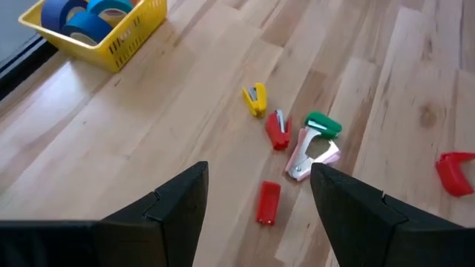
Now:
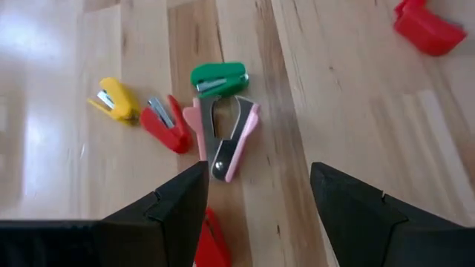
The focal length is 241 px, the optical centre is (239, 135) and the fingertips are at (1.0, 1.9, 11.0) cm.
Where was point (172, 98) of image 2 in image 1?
[290, 117]
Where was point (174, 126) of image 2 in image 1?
[284, 132]
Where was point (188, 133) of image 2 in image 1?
[289, 142]
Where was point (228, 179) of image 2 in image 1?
[299, 179]
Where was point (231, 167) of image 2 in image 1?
[305, 174]
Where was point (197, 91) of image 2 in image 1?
[307, 124]
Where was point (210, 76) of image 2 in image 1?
[319, 121]
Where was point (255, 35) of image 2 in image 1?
[353, 116]
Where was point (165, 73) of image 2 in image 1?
[290, 101]
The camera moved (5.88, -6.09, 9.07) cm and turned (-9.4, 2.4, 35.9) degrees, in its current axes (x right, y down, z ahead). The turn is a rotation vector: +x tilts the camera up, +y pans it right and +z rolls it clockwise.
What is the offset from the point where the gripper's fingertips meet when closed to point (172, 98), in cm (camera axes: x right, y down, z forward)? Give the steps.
Same point in image 1: (290, 117)
Lens distortion: small
Corrected for the turn = (290, 117) rotated by (9.4, -2.4, -35.9) degrees = (249, 55)
Parallax in x = 249 - 172 = 77 px
Pixels from centre = 249 - 239 = 10 px
Depth = (focal length * move right - pixels from centre * move ahead) / parallax = (241 * 5.88 - 10 * 9.07) / 77 = (1417.08 - 90.7) / 77 = 1326.38 / 77 = 17.2 cm
Right of the camera = (x - centre x) * depth / focal length = (172 - 239) * 17.2 / 241 = -4.8 cm
Down from the camera = (y - centre y) * depth / focal length = (98 - 135) * 17.2 / 241 = -2.6 cm
From the fingertips = (right, down, depth) - fingertips = (-4.8, -2.6, 17.2) - (1.0, 1.9, 11.0) = (-5.8, -4.5, 6.2) cm
Between the fingers? no
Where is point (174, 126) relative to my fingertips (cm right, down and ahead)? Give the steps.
Same point in image 1: (284, 132)
Lens distortion: small
Corrected for the turn = (284, 132) rotated by (9.4, -2.4, -35.9) degrees = (253, 71)
Parallax in x = 253 - 174 = 79 px
Pixels from centre = 253 - 239 = 14 px
Depth = (focal length * move right - pixels from centre * move ahead) / parallax = (241 * 5.88 - 14 * 9.07) / 79 = (1417.08 - 126.98) / 79 = 1290.1 / 79 = 16.3 cm
Right of the camera = (x - centre x) * depth / focal length = (174 - 239) * 16.3 / 241 = -4.4 cm
Down from the camera = (y - centre y) * depth / focal length = (126 - 135) * 16.3 / 241 = -0.6 cm
From the fingertips = (right, down, depth) - fingertips = (-4.4, -0.6, 16.3) - (1.0, 1.9, 11.0) = (-5.4, -2.5, 5.3) cm
Between the fingers? no
